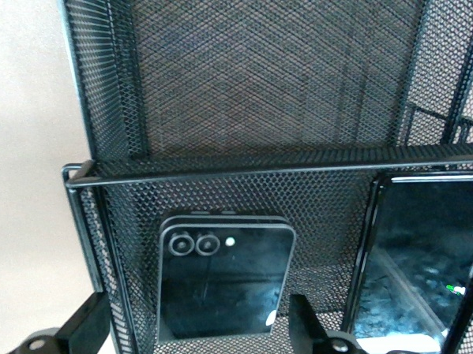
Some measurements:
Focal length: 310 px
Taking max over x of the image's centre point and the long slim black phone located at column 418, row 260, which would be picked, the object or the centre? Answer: the object
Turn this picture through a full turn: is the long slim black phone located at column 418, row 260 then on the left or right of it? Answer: right
